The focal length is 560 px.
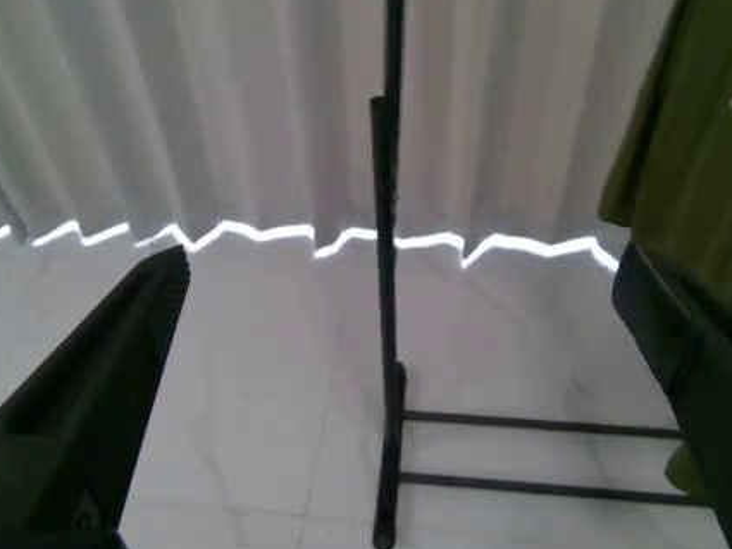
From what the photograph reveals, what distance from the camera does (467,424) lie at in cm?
119.3

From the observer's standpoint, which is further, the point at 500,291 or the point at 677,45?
the point at 500,291

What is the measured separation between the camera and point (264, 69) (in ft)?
4.294

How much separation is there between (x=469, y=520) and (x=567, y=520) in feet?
0.595

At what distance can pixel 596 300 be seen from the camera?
1451 millimetres

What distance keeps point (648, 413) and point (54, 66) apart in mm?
1576

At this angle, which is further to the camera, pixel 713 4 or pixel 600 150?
pixel 600 150

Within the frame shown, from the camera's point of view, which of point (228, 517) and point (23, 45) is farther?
point (23, 45)

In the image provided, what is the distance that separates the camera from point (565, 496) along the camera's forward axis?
1.073 meters

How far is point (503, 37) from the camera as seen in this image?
4.026ft

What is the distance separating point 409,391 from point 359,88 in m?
0.731

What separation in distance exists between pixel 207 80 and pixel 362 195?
0.501 m

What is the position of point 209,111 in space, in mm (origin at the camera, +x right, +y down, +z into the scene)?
(-400, -419, 1431)

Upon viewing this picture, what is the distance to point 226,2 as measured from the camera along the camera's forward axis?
1232 millimetres

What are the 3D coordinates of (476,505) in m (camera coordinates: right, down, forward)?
(0.210, 0.439, 1.064)

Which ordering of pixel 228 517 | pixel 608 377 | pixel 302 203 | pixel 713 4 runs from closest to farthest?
pixel 713 4
pixel 228 517
pixel 608 377
pixel 302 203

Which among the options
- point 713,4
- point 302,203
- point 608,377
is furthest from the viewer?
point 302,203

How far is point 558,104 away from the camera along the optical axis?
130.6 cm

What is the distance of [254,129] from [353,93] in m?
0.271

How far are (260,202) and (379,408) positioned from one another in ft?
2.284

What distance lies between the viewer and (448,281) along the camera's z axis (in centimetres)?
152.6

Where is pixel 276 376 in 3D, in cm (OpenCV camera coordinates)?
(-20.8, 23.8, 130.8)

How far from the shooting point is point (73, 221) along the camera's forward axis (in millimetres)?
1678
